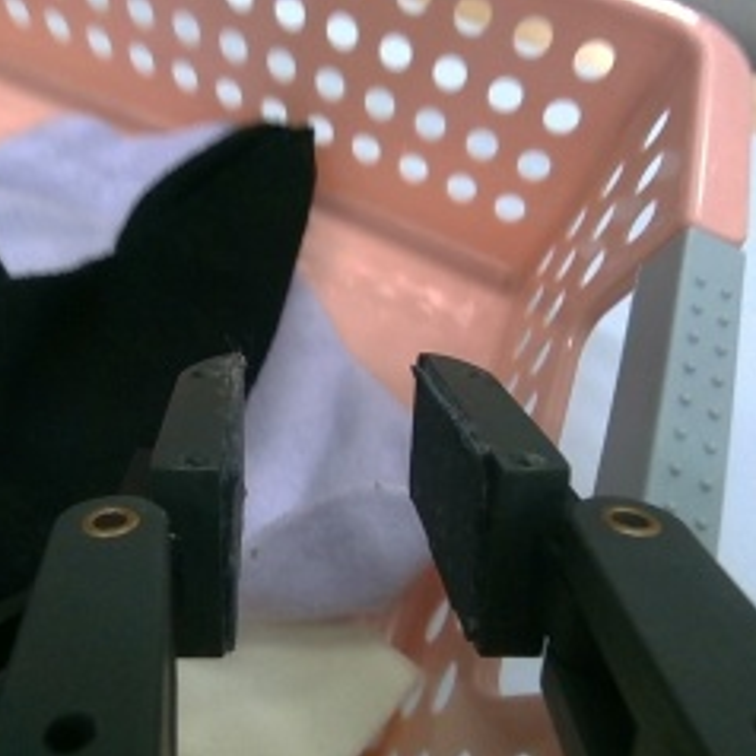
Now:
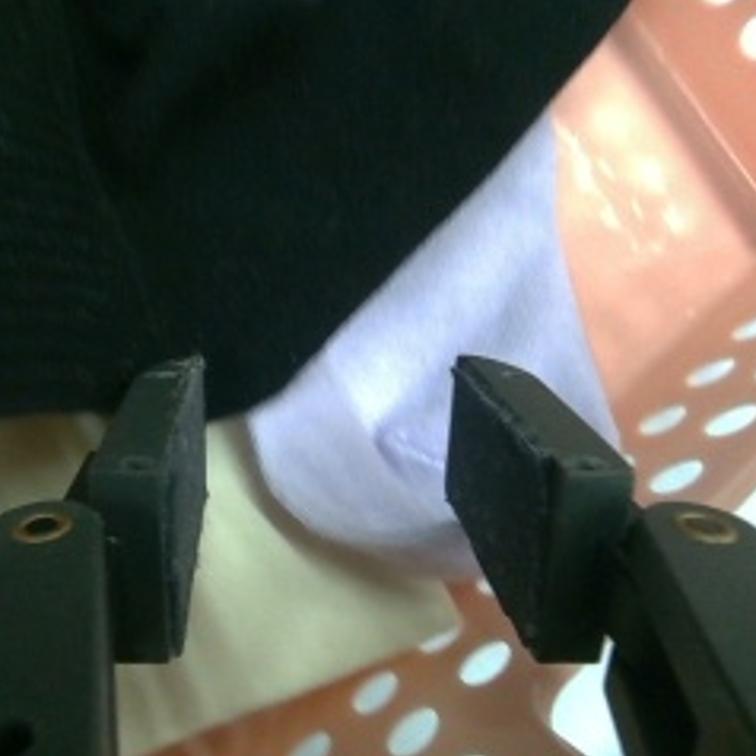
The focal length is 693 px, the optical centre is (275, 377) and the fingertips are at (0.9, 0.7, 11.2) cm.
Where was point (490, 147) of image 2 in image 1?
[265, 321]
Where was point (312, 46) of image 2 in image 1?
[102, 309]
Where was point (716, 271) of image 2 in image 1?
[487, 321]
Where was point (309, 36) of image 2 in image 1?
[99, 299]
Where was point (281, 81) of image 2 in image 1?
[89, 341]
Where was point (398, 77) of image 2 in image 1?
[174, 303]
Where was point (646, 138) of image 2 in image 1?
[387, 262]
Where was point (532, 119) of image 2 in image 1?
[286, 290]
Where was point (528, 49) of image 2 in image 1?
[259, 246]
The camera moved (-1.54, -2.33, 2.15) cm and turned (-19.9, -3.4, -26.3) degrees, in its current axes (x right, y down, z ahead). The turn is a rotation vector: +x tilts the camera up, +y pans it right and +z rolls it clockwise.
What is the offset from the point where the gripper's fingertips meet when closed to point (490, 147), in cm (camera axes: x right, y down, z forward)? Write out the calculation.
Match in image 1: (265, 321)
Lens distortion: small
With the camera's turn undone = (265, 321) rotated by (19.9, 3.4, 26.3) degrees = (393, 81)
Parallax in x = 393 - 490 = -97 px
Pixels from centre = 393 - 275 = 118 px
Depth = (focal length * move right - pixels from centre * move ahead) / parallax = (693 * (-1.54) - 118 * 2.15) / (-97) = (-1067.22 - 253.7) / (-97) = -1320.92 / (-97) = 13.6 cm
Right of the camera = (x - centre x) * depth / focal length = (490 - 275) * 13.6 / 693 = 4.2 cm
Down from the camera = (y - centre y) * depth / focal length = (147 - 377) * 13.6 / 693 = -4.5 cm
From the fingertips = (right, down, depth) - fingertips = (4.2, -4.5, 13.6) - (0.9, 0.7, 11.2) = (3.3, -5.2, 2.4) cm
Is that point where the fingertips would close? no
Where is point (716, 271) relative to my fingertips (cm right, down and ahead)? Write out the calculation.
Match in image 1: (487, 321)
Lens distortion: small
With the camera's turn undone = (487, 321) rotated by (19.9, 3.4, 26.3) degrees = (608, 191)
Parallax in x = 608 - 716 = -108 px
Pixels from centre = 608 - 275 = 333 px
Depth = (focal length * move right - pixels from centre * move ahead) / parallax = (693 * (-1.54) - 333 * 2.15) / (-108) = (-1067.22 - 715.95) / (-108) = -1783.17 / (-108) = 16.5 cm
Right of the camera = (x - centre x) * depth / focal length = (716 - 275) * 16.5 / 693 = 10.5 cm
Down from the camera = (y - centre y) * depth / focal length = (271 - 377) * 16.5 / 693 = -2.5 cm
From the fingertips = (right, down, depth) - fingertips = (10.5, -2.5, 16.5) - (0.9, 0.7, 11.2) = (9.6, -3.2, 5.3) cm
Is that point where the fingertips would close? no
